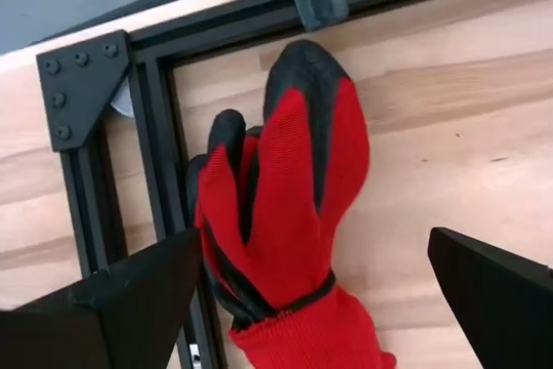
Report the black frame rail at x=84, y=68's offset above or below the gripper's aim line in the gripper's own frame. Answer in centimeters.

6cm up

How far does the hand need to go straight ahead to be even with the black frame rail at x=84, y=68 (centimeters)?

roughly 11cm

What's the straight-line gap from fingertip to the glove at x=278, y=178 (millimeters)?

roughly 32mm

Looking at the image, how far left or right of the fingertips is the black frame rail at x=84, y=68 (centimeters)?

13cm left

